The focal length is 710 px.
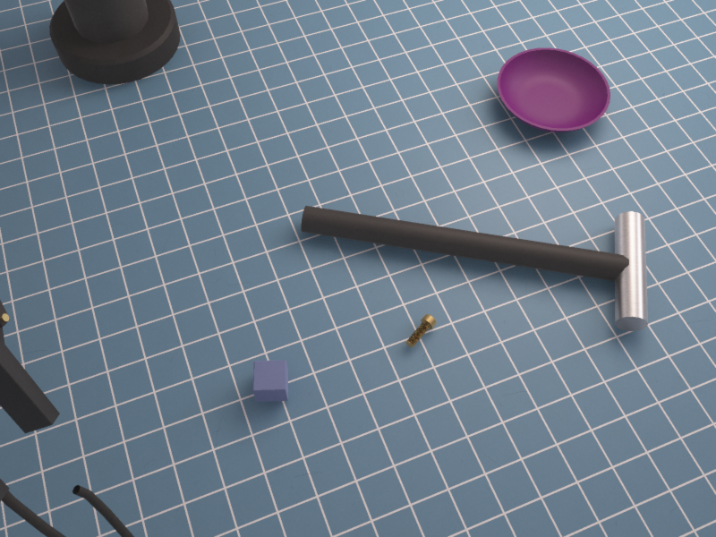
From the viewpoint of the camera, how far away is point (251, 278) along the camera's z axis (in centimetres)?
64.8

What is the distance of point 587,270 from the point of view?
63.6 centimetres

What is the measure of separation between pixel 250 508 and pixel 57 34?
532 millimetres

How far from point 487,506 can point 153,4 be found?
61.6 centimetres

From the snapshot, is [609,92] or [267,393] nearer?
[267,393]

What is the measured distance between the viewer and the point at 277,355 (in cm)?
61.0

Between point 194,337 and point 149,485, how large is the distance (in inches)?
5.01

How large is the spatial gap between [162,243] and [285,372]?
0.187 meters

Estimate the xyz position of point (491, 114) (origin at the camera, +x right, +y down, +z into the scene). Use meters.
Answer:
(0.141, -0.163, 0.753)

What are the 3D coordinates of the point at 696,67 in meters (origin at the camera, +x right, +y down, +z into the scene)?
(0.376, -0.223, 0.792)

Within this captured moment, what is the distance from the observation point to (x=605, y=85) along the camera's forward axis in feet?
2.440

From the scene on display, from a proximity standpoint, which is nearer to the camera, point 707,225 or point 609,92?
point 707,225

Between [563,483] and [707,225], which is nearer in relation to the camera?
[563,483]

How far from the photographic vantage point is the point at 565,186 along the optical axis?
0.706 metres

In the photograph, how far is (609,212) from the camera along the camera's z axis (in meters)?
0.691

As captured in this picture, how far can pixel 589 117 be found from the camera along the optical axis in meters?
0.736

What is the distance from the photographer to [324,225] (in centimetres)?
65.3

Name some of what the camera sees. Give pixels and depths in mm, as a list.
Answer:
- bolt (421, 329): 614 mm
- bowl (553, 89): 766 mm
- block (270, 380): 571 mm
- hammer (510, 251): 639 mm
